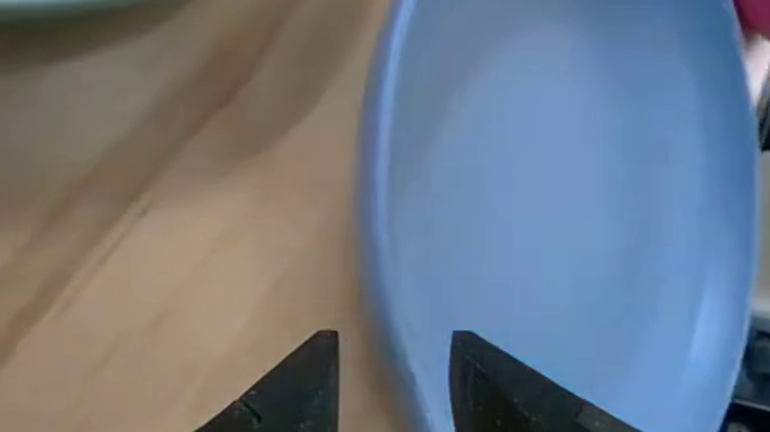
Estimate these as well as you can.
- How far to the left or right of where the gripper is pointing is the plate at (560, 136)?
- right by 5.6 cm
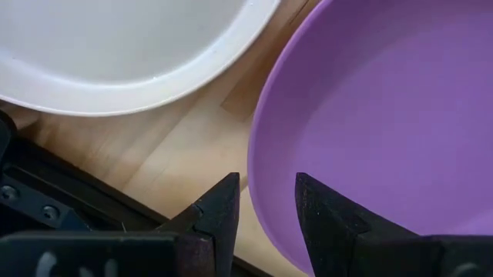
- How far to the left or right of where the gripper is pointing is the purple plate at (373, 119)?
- right by 6.0 cm
